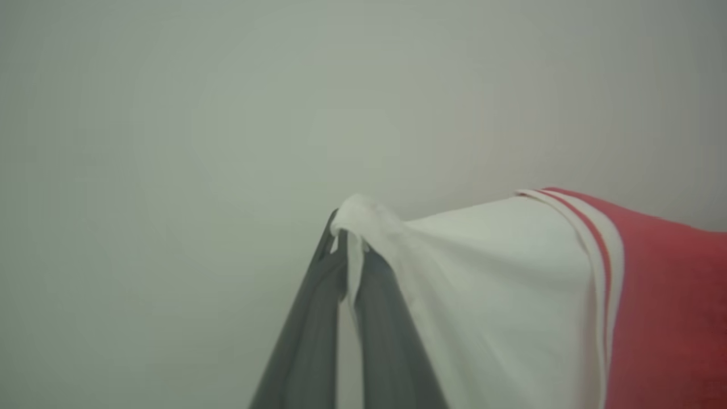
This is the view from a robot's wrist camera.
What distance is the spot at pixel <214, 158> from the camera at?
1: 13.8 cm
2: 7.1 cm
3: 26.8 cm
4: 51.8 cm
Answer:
3
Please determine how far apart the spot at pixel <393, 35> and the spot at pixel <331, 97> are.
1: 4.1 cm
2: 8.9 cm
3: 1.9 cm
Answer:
2
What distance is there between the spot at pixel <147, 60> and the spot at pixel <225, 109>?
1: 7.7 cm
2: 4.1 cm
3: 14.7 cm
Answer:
1
